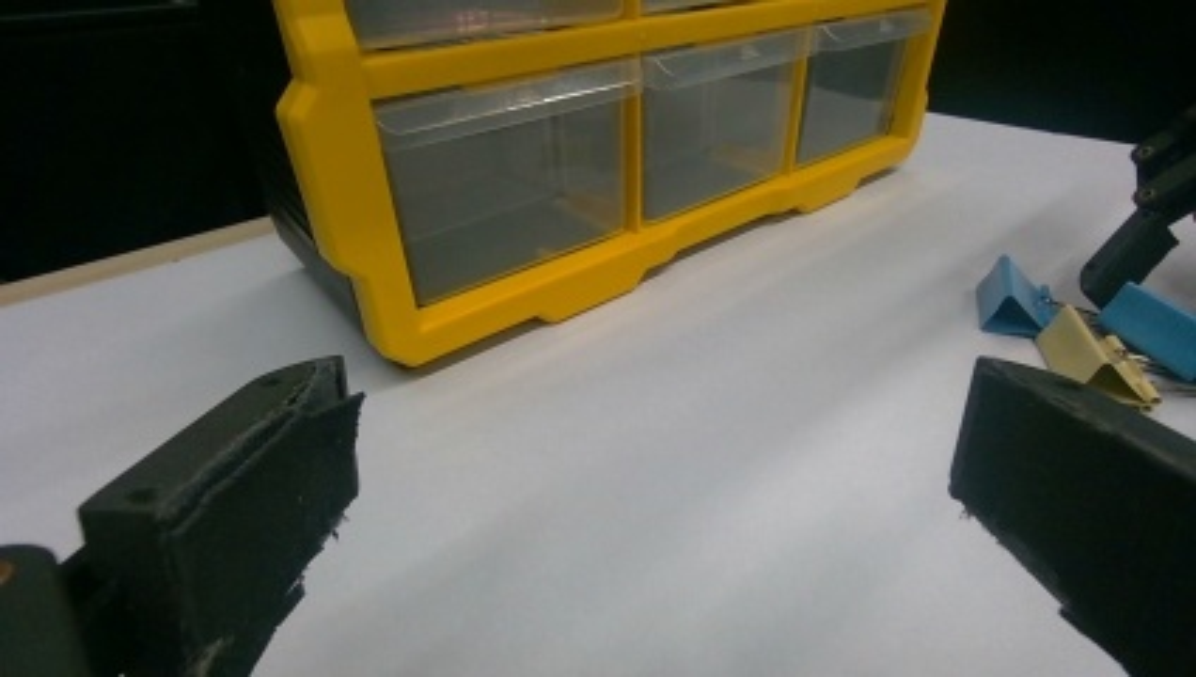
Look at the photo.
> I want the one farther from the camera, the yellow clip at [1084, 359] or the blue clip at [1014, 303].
My answer is the blue clip.
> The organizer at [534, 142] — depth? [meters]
Depth: 0.249 meters.
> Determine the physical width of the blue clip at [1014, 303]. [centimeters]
Roughly 3.3 centimeters.
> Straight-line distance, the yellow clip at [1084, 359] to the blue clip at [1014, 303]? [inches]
Roughly 1.7 inches in a straight line.
